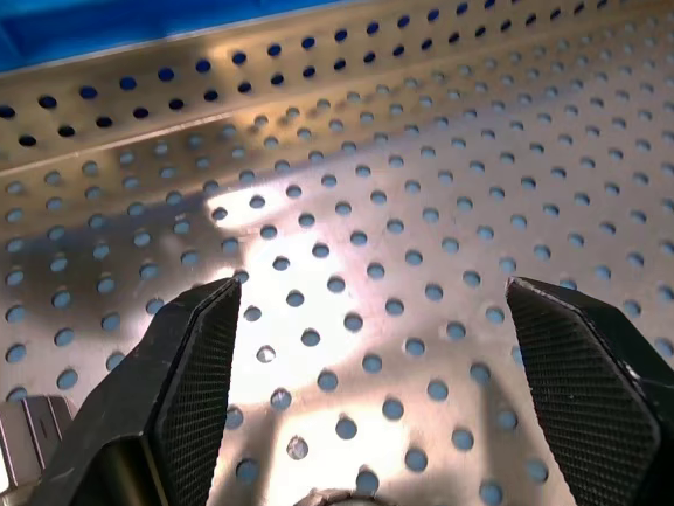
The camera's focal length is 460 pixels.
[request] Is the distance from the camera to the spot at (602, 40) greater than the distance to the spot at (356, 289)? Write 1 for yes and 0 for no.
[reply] 1
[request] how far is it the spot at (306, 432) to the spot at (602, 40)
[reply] About 24.4 cm.
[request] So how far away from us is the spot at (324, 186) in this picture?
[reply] 18.3 cm from the camera.
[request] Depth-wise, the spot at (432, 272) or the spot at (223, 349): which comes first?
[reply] The spot at (223, 349) is nearer.
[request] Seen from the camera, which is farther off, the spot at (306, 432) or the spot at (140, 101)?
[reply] The spot at (140, 101) is the more distant one.
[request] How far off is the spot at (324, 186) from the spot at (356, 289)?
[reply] 4.7 cm
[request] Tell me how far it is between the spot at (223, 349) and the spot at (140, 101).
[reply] approx 13.8 cm
